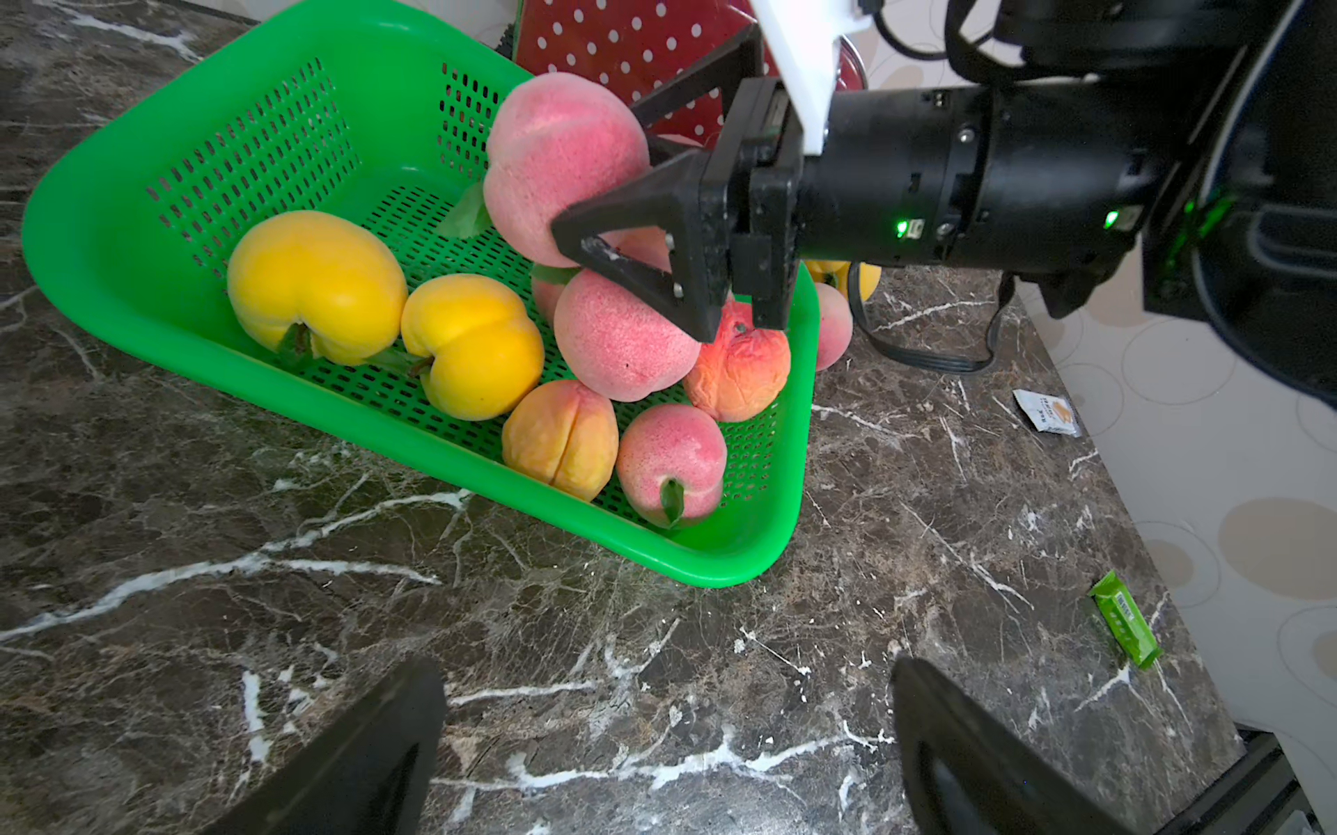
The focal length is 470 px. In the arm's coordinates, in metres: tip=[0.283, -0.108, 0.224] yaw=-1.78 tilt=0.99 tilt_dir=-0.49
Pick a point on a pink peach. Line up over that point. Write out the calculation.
Pink peach: at (558, 152)
Spot straight below the gripper: (519, 671)
Error right in the picture ≈ -0.033 m, ignoring height (the point only appears right of the landing spot because of the viewpoint)
Error up in the picture ≈ 0.178 m
Picture right, in the arm's axes = (cos(yaw), sin(yaw)) = (cos(-1.78), sin(-1.78)) = (-0.208, -0.978)
Picture up, in the arm's axes = (-sin(yaw), cos(yaw)) = (0.978, -0.208)
Move = error right × picture right + error up × picture up = -0.033 × (-0.208, -0.978) + 0.178 × (0.978, -0.208) = (0.181, -0.005) m
Goal = tip + move = (0.283, -0.108) + (0.181, -0.005) = (0.464, -0.113) m
Length of the move = √(0.181² + (-0.005)²) = 0.181 m
Already lined up (within 0.02 m)? 0.181 ≥ 0.02, so no
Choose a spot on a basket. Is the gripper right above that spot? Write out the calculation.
Basket: at (217, 131)
Spot straight below the gripper: (519, 671)
Error right in the picture ≈ -0.191 m
Error up in the picture ≈ 0.230 m
Picture right, in the arm's axes = (cos(yaw), sin(yaw)) = (cos(-1.78), sin(-1.78)) = (-0.208, -0.978)
Picture up, in the arm's axes = (-sin(yaw), cos(yaw)) = (0.978, -0.208)
Move = error right × picture right + error up × picture up = -0.191 × (-0.208, -0.978) + 0.230 × (0.978, -0.208) = (0.265, 0.139) m
Goal = tip + move = (0.283, -0.108) + (0.265, 0.139) = (0.548, 0.031) m
Length of the move = √(0.265² + 0.139²) = 0.299 m
Lined up (within 0.02 m)? 0.299 ≥ 0.02, so no
